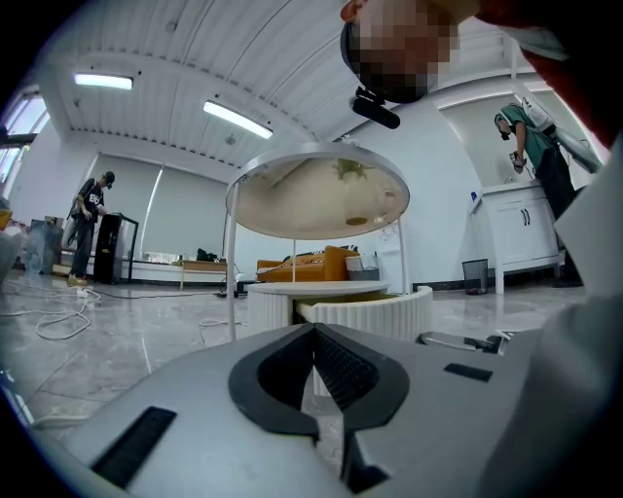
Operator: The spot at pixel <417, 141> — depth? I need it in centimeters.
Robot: 144.5 centimeters.
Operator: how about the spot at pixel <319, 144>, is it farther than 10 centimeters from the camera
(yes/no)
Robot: Yes.
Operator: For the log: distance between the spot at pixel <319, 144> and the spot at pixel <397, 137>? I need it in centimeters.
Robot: 234.6 centimeters.
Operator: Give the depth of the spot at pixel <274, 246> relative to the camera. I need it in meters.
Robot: 3.379 meters.
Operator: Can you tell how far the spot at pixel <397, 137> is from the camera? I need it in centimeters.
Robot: 163.2 centimeters.
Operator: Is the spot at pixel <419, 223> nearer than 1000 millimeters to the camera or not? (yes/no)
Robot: No.
